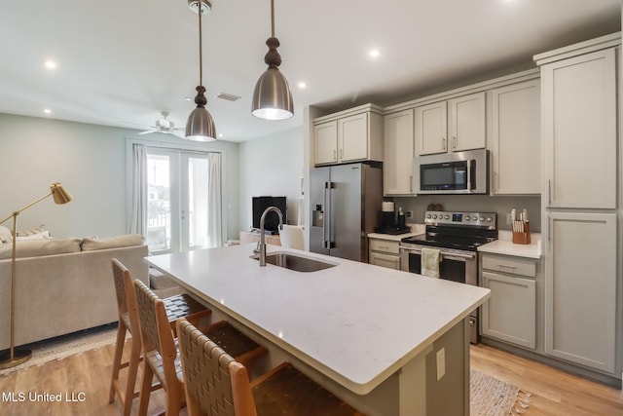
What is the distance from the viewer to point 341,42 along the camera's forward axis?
2418mm

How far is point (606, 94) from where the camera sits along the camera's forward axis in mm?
2012

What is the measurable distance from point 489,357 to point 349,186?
2083 mm

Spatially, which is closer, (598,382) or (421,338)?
(421,338)

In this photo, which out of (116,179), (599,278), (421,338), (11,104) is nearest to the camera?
(421,338)

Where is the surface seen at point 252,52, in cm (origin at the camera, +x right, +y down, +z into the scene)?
(-52, -138, 259)

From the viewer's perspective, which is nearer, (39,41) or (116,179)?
(39,41)

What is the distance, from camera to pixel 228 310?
1.20 metres

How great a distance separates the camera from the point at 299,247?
4227 mm

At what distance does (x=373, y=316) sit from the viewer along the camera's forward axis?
1.10m

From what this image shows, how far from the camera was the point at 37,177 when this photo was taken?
4.61 m

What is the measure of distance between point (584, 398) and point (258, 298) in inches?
90.7

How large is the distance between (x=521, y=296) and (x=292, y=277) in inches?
77.9

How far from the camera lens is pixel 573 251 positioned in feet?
7.00

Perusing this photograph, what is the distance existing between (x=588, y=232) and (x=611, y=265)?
0.81ft

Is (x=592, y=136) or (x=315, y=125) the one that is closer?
(x=592, y=136)

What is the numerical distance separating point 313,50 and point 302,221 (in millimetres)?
3246

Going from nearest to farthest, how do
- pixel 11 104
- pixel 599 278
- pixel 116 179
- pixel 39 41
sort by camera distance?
pixel 599 278, pixel 39 41, pixel 11 104, pixel 116 179

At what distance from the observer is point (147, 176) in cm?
565

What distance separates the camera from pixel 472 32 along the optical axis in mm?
2266

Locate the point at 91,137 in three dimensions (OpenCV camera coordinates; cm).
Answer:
(-377, -120, 502)

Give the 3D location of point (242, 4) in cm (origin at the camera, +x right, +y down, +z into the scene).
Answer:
(-45, -135, 194)

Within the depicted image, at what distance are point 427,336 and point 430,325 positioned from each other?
0.09 metres
